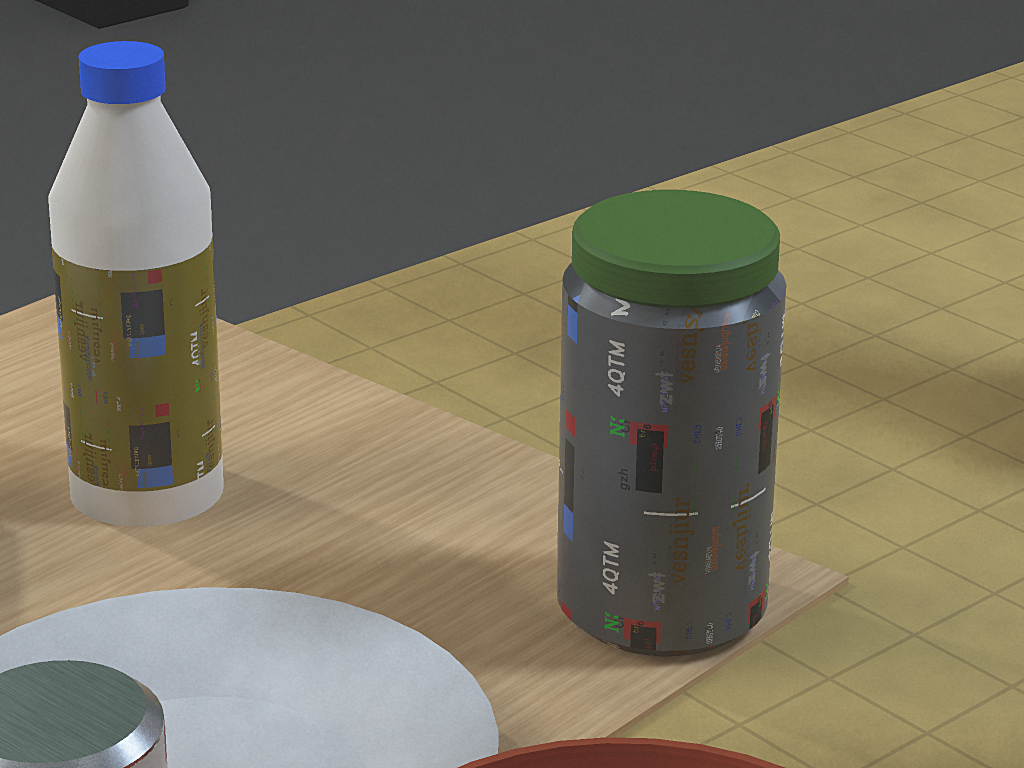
From where this photo was taken, how far away is the bottle @ [135, 301]?
(A) 95.6 cm
(B) 43.8 cm
-> A
I'd like the distance from the camera to the jar @ [669, 420].
(A) 41.3 cm
(B) 28.4 cm
(C) 87.1 cm
(D) 60.0 cm
-> C
how far apart the bottle @ [135, 301] and the jar @ [669, 420]
(A) 20.9 cm
(B) 8.4 cm
(C) 13.2 cm
(D) 33.1 cm
-> A
Does point [107, 38] lie beyond 200 cm of the camera?
(A) No
(B) Yes
-> B
